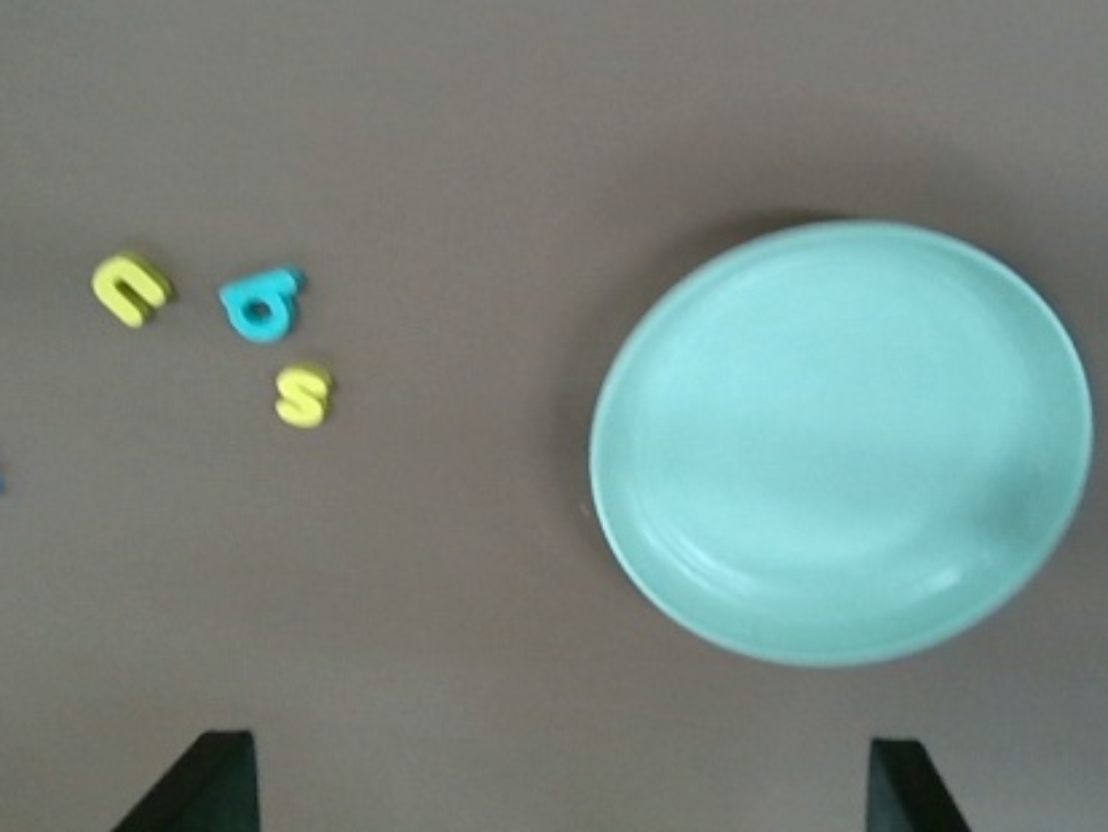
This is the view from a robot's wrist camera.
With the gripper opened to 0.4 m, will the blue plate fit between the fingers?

yes

